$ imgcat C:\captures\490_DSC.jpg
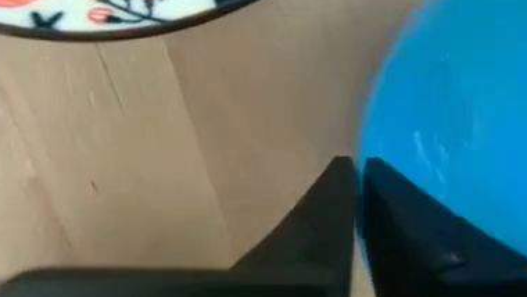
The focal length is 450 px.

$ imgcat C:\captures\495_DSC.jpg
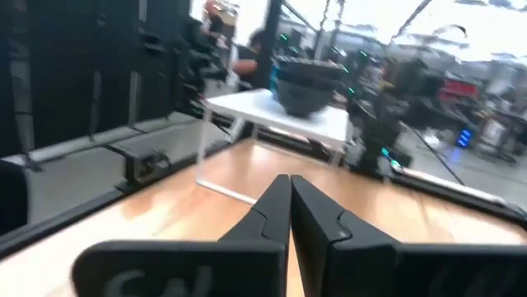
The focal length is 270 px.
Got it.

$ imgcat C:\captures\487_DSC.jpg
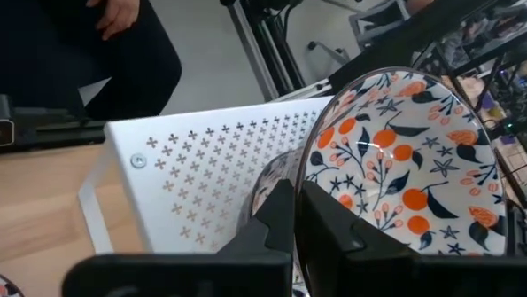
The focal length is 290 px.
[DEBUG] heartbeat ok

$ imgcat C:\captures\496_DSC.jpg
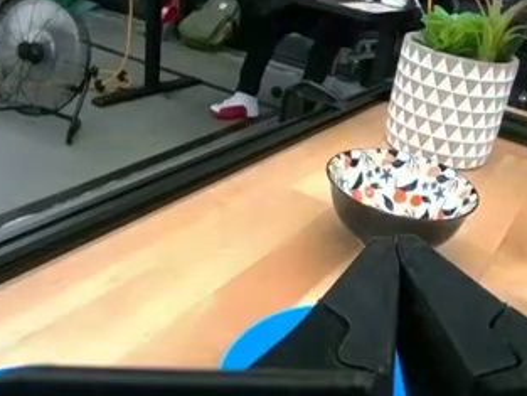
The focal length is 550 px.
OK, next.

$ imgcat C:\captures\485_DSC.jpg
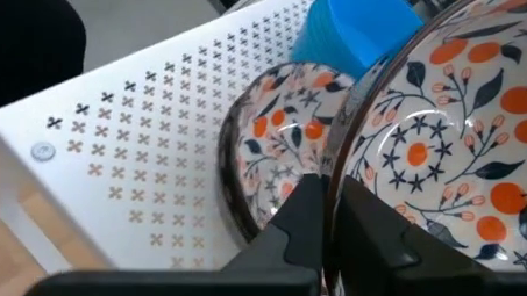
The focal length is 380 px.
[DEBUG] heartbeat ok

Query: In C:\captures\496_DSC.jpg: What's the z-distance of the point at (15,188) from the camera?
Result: Approx. 195.9 cm.
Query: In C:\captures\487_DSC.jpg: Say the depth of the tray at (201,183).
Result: Approx. 22.4 cm.
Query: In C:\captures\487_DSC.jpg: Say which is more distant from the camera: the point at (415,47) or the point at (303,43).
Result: The point at (303,43).
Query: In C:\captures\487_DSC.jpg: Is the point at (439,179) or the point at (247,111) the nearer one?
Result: The point at (439,179).
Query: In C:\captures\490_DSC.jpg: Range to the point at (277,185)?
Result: Approx. 14.6 cm.
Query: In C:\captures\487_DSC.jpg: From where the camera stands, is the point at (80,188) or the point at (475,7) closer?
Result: The point at (80,188).
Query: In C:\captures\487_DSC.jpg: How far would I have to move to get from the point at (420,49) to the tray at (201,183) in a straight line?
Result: Approx. 37.6 cm.
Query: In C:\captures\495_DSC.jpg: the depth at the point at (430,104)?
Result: Approx. 51.0 cm.
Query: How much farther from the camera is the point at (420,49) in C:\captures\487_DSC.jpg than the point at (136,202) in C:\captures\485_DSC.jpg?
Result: 19.5 cm.
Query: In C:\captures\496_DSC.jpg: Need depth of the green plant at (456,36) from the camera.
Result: Approx. 55.6 cm.
